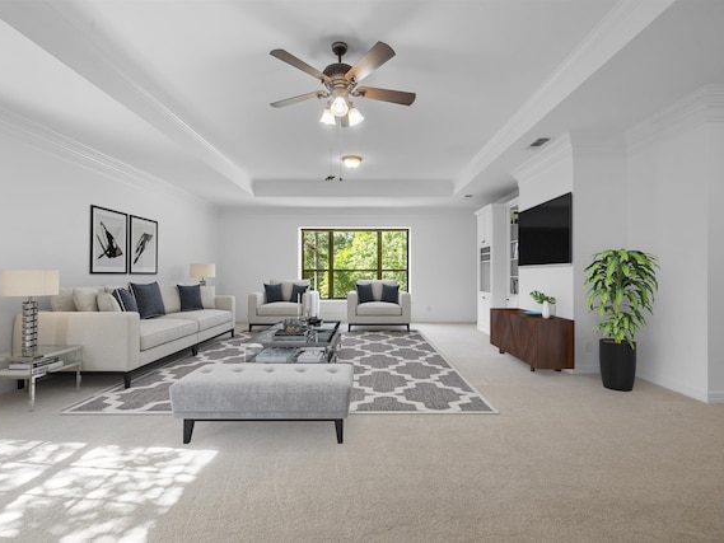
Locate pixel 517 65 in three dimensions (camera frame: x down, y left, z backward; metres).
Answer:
(-1.70, -1.28, -3.32)

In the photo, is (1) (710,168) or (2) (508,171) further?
(2) (508,171)

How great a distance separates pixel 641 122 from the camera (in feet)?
12.9

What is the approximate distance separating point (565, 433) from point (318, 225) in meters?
7.10

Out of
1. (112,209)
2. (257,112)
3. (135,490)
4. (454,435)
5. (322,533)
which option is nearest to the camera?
(322,533)

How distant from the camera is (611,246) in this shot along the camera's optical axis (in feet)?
14.1

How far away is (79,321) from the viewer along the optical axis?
3722 millimetres

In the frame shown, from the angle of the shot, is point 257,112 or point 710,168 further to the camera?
point 257,112

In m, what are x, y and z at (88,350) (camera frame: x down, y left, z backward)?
(0.72, 2.48, -3.71)

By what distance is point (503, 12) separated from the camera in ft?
8.60

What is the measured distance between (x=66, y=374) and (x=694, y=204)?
240 inches

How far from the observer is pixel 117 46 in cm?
302

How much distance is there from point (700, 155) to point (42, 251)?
623 centimetres

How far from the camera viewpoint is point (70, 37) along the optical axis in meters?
2.77

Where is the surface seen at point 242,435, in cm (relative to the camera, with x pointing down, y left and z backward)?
(108, 79, -268)

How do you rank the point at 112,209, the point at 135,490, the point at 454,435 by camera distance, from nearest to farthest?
1. the point at 135,490
2. the point at 454,435
3. the point at 112,209

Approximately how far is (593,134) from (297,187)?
506 cm

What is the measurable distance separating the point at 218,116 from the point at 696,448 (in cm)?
495

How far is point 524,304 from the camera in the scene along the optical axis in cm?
559

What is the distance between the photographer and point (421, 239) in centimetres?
896

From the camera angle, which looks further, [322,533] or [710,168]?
[710,168]

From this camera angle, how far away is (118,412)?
312 centimetres

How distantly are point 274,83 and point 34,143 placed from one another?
2499 millimetres
